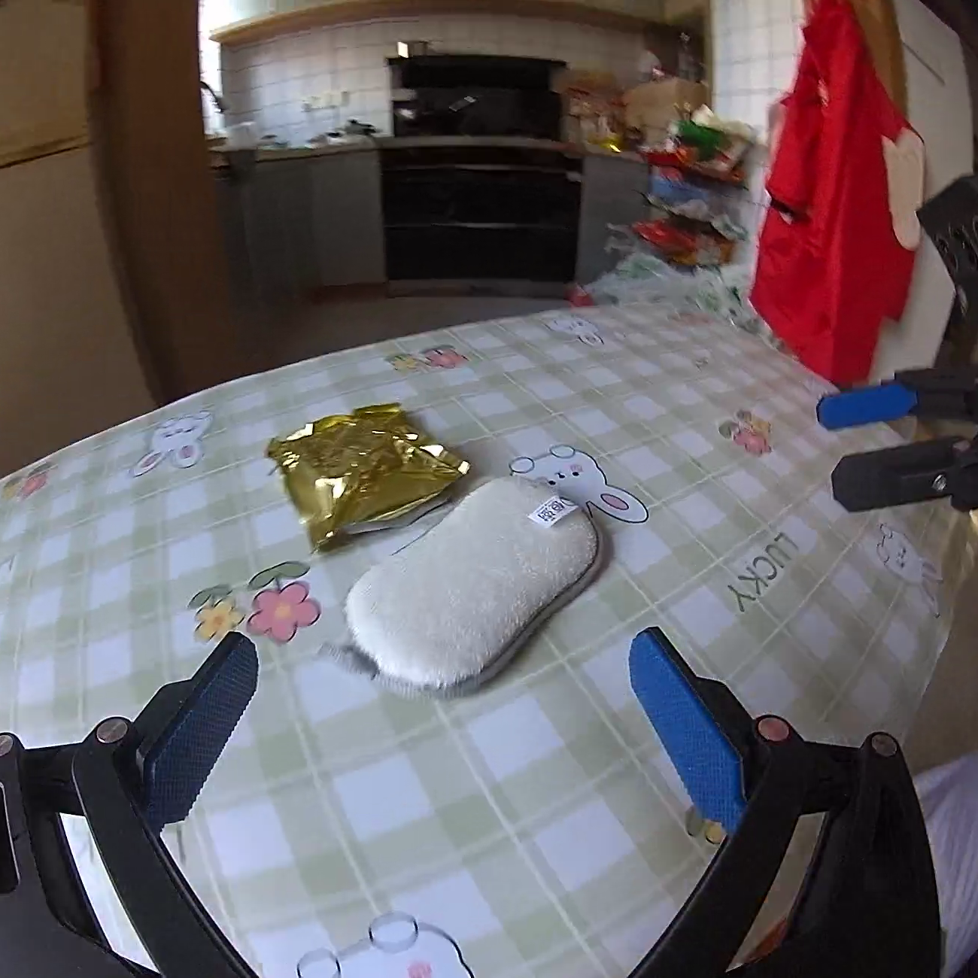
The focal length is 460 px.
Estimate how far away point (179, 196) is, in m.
0.680
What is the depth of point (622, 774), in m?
0.169
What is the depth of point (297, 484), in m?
0.299
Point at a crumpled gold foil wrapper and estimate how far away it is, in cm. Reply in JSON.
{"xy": [362, 475], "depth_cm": 29.1}
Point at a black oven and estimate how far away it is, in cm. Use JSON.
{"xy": [481, 204], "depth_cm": 174.9}
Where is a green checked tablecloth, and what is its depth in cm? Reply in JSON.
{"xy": [519, 791], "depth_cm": 16.9}
